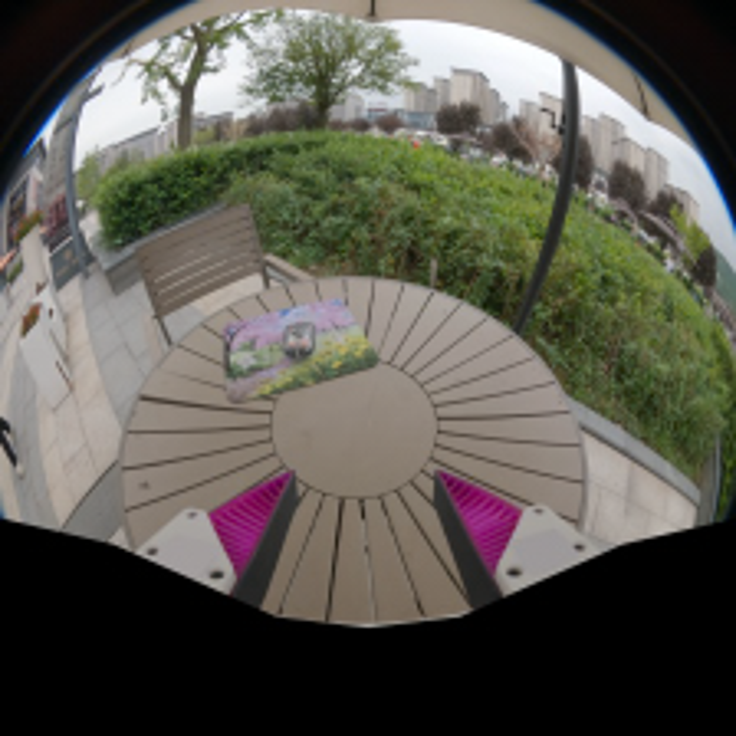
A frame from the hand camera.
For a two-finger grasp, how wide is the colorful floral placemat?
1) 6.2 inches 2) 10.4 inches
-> 2
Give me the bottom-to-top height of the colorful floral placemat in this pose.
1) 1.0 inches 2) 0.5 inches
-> 1
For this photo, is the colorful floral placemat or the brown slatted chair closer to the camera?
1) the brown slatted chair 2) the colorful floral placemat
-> 2
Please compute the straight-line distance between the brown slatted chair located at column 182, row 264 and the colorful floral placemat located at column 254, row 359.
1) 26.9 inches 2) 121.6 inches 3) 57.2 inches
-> 1
